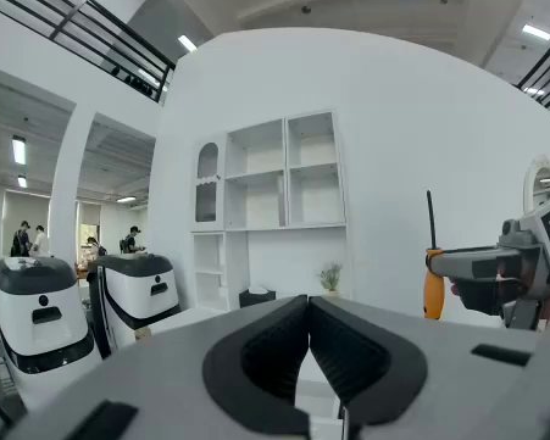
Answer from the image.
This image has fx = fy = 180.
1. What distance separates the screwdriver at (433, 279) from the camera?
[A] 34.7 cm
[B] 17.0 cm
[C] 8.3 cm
[B] 17.0 cm
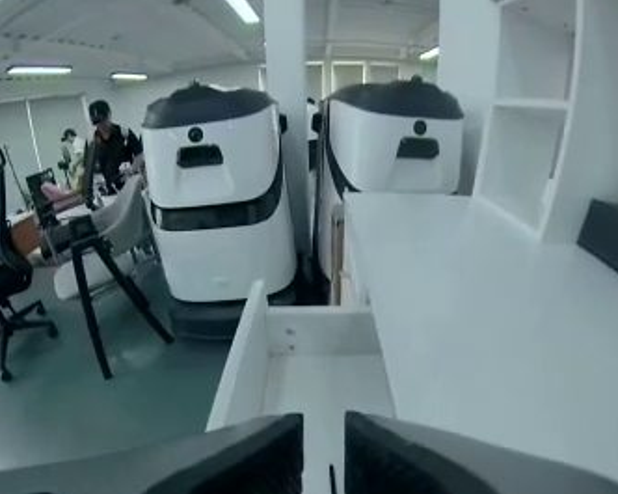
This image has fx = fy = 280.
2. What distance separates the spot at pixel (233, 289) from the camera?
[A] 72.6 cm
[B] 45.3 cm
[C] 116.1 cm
[C] 116.1 cm
